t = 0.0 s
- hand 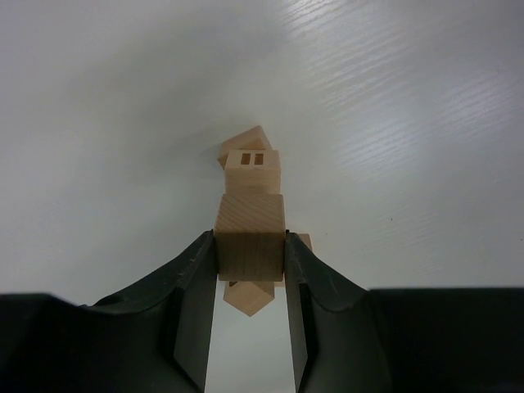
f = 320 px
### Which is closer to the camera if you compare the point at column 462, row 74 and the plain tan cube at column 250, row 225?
The plain tan cube at column 250, row 225.

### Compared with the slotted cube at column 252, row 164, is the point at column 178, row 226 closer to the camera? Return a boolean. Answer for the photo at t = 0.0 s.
False

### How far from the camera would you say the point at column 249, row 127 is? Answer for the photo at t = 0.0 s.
Around 21.5 centimeters.

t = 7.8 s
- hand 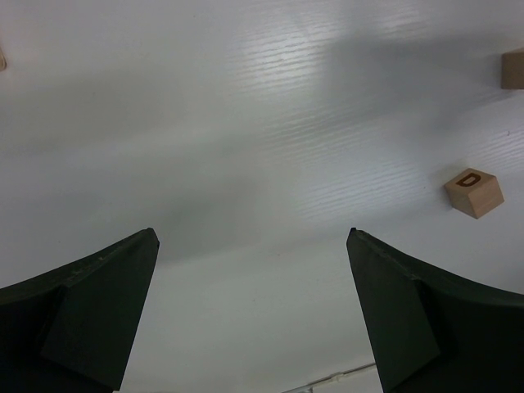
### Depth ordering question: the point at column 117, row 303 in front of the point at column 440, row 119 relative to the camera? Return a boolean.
True

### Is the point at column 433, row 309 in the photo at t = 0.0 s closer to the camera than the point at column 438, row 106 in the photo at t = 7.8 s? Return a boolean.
True

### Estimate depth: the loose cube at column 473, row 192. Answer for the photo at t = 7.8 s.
Around 27.4 centimeters.

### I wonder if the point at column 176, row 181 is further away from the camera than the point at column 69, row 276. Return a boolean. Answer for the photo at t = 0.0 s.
False

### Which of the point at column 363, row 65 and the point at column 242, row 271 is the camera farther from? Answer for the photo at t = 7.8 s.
The point at column 242, row 271.

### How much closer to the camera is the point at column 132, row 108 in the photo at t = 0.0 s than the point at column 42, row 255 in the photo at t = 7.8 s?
4.5 centimeters.

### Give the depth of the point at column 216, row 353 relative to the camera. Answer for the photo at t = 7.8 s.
Around 31.7 centimeters.

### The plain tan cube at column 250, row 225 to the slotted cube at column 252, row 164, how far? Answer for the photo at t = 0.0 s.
Around 4.9 centimeters.

